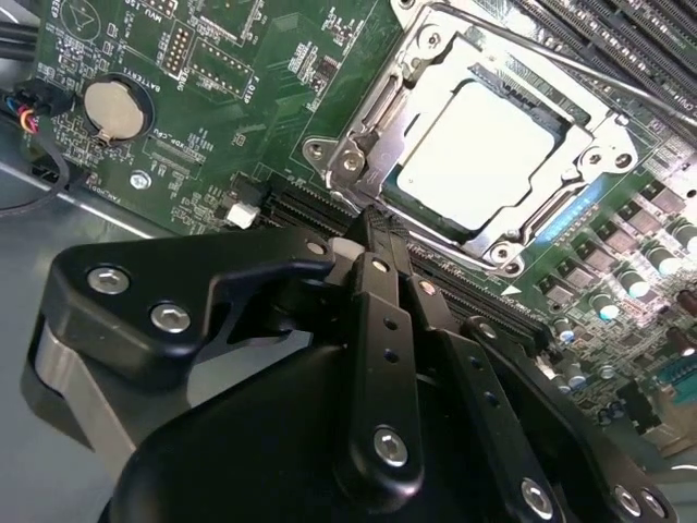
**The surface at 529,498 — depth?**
The depth is 0.064 m.

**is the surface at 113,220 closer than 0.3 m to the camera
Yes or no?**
yes

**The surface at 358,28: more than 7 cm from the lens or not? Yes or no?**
yes

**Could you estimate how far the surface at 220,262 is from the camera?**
The camera is 0.089 m from the surface at 220,262.

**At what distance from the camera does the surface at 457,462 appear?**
Roughly 0.073 m.

